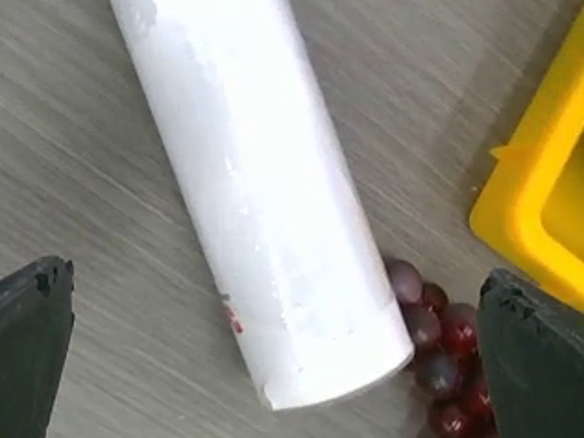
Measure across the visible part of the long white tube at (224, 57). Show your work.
Actual span ≈ 6.1 cm
Edge pixels: (144, 87), (298, 31)
Apparent span = √((298 − 144)² + (87 − 31)²) = 164 px
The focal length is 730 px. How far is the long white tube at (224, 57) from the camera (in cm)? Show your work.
Distance from the camera = focal length × actual span / apparent span = 730 × 6.1 / 164 = 27.2 cm
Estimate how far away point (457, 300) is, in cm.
35.0
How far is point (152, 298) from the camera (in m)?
0.300
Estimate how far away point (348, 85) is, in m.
0.338
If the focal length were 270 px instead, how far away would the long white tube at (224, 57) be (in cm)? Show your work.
Distance from the camera = focal length × actual span / apparent span = 270 × 6.1 / 164 = 10.0 cm
